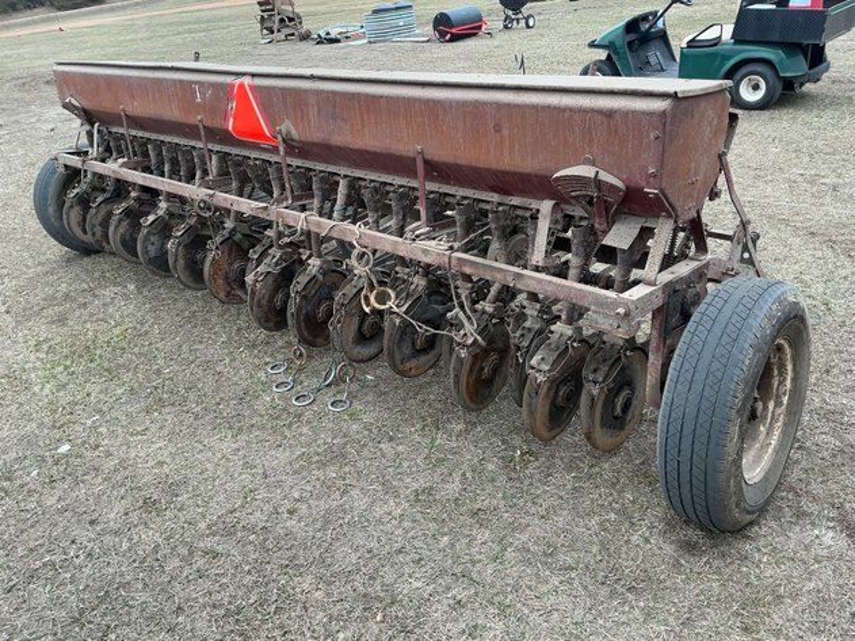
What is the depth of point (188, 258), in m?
3.547
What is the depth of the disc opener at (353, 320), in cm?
286.2
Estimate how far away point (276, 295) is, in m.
3.216
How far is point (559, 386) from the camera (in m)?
2.272
